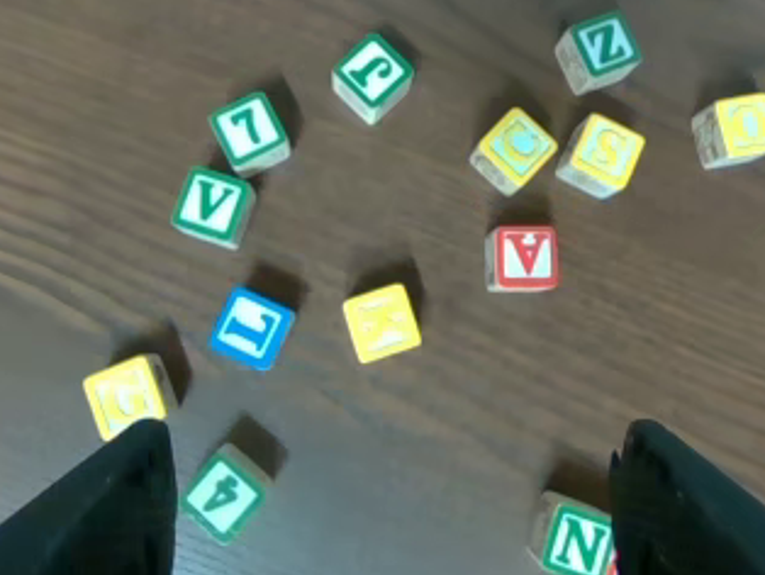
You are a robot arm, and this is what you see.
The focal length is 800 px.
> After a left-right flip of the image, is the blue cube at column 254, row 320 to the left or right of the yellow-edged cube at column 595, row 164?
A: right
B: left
A
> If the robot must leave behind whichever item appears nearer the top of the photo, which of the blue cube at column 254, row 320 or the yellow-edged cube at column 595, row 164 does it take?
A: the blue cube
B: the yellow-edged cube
A
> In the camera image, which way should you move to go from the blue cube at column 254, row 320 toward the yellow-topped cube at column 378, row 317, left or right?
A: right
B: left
A
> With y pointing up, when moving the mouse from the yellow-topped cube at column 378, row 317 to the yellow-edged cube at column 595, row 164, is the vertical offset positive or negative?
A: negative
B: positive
B
